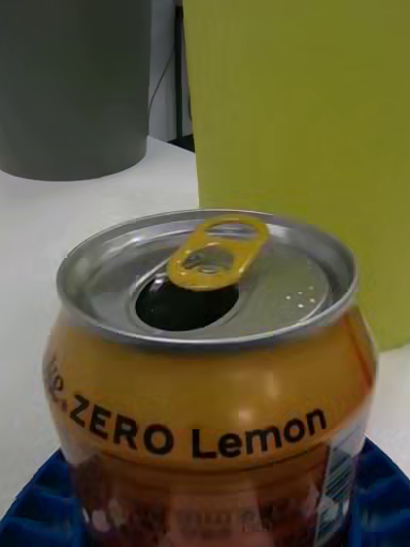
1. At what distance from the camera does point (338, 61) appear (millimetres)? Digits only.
145
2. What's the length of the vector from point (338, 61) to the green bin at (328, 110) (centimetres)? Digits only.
1.7
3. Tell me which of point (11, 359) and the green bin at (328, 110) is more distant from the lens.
point (11, 359)
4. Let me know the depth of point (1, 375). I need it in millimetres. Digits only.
218
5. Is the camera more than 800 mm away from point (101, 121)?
No.
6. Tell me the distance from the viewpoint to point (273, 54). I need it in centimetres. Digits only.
15.5
